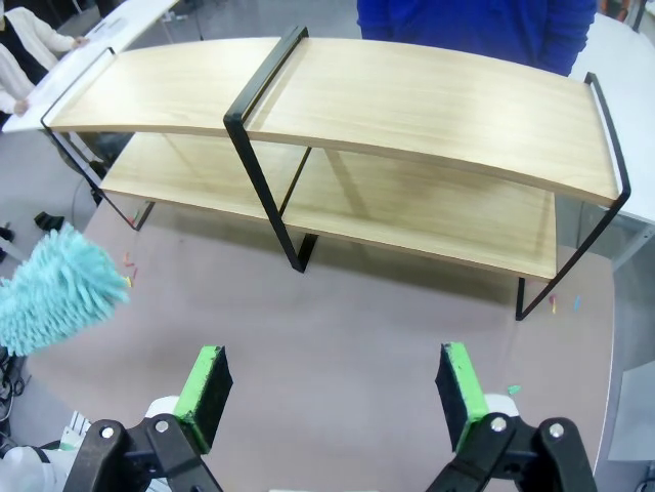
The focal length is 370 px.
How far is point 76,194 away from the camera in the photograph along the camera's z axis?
83.27 inches

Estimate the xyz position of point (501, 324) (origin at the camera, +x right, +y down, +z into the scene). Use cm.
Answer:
(29.3, 12.0, 57.1)

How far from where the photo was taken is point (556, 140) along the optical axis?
320 millimetres

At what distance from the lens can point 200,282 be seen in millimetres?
687

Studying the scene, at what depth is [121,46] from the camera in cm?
129.9

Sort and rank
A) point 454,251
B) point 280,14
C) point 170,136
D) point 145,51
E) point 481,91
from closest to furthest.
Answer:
point 481,91, point 454,251, point 145,51, point 170,136, point 280,14

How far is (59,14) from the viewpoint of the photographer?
2.958m

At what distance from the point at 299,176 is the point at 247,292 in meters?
0.238

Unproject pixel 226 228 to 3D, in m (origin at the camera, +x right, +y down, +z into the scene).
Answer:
(-0.208, -0.051, 0.738)

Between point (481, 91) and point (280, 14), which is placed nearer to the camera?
point (481, 91)

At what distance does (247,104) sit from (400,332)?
0.421m

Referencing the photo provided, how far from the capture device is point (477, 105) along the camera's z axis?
0.353 metres

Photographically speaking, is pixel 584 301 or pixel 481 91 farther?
pixel 584 301

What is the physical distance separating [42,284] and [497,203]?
1.934ft

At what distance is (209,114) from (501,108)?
1.086ft

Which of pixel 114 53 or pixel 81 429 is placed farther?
pixel 81 429

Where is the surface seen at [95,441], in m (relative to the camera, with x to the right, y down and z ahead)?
(-0.062, 0.050, 0.076)

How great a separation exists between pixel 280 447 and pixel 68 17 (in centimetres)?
520.5

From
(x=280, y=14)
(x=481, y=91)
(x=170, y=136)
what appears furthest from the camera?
(x=280, y=14)

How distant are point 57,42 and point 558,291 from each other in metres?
2.361

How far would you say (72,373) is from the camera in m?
0.628

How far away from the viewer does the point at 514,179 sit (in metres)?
0.317

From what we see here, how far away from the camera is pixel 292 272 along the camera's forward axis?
2.202 ft
